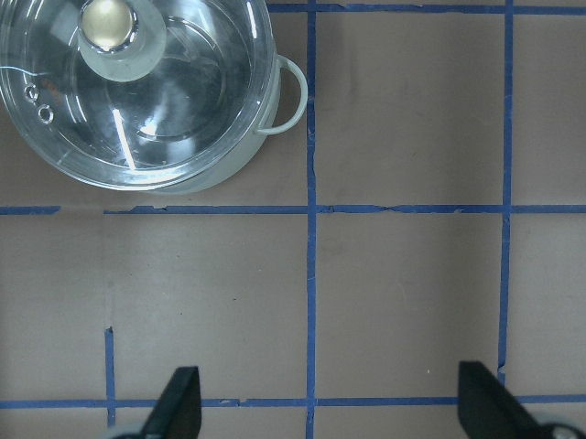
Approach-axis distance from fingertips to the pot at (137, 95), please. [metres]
The gripper's remaining advance to be level with the pot at (137, 95) is 0.266 m.
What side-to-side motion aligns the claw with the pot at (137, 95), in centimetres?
The side-to-side move that centers the gripper on the pot at (137, 95) is 16.4 cm to the left.
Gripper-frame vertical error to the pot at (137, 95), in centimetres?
The up/down offset of the pot at (137, 95) from the tool axis, in the gripper frame, is 14.8 cm up.
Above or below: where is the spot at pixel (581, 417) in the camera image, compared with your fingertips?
In the camera image, the spot at pixel (581, 417) is below the fingertips.
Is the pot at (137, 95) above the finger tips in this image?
Yes.
